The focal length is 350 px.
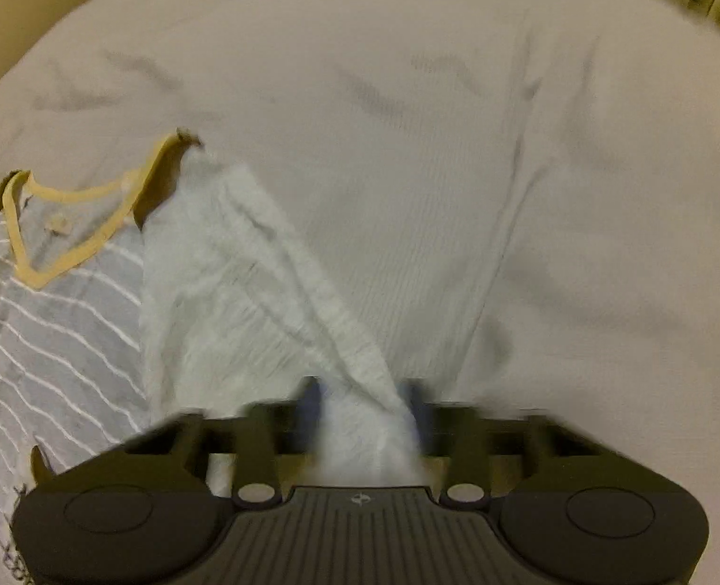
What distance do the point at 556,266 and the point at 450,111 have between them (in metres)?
0.112

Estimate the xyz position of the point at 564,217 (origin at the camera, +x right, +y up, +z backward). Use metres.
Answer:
(0.094, 0.036, -0.141)

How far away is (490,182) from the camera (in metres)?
0.156

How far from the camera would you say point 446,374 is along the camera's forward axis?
0.126m

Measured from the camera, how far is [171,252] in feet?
0.454

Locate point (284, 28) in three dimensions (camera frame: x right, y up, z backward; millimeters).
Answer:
(-66, 229, -237)

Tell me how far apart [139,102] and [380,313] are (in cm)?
26.7

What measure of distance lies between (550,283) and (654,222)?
7.2cm

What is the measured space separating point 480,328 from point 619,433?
7.4 centimetres

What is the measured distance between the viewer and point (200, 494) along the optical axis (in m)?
0.050

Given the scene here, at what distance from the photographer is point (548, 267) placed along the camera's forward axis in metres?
0.132

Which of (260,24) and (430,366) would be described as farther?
(260,24)

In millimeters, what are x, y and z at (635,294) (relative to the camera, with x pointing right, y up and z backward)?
(117, 1, -117)

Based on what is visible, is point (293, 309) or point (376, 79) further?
point (376, 79)

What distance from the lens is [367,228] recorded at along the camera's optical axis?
152 millimetres

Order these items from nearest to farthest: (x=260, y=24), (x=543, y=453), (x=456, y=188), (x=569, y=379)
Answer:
1. (x=543, y=453)
2. (x=569, y=379)
3. (x=456, y=188)
4. (x=260, y=24)

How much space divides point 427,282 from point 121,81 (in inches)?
13.66

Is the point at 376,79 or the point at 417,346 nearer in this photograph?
the point at 417,346

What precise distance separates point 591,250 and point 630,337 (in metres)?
0.042

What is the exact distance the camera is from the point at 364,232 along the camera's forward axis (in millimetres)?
152

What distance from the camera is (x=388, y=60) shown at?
0.677 feet

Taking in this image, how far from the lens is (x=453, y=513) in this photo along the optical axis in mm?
48

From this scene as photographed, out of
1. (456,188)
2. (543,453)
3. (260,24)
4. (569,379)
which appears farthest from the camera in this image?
(260,24)
